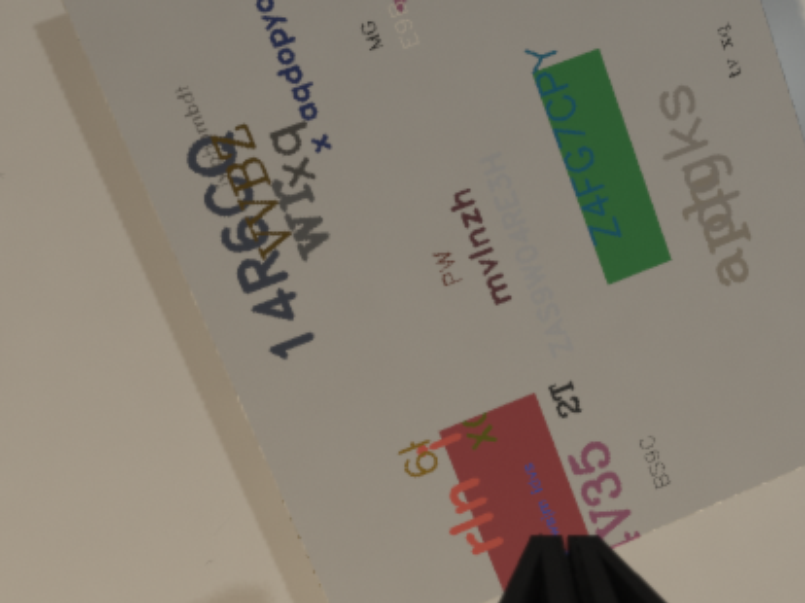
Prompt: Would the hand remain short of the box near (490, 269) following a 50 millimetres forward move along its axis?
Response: yep

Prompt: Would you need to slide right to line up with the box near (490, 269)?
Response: nope

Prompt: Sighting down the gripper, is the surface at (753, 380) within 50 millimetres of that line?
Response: nope

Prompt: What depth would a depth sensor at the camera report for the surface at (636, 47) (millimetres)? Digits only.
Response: 205

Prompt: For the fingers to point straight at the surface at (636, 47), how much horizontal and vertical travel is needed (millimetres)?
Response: right 28, up 112

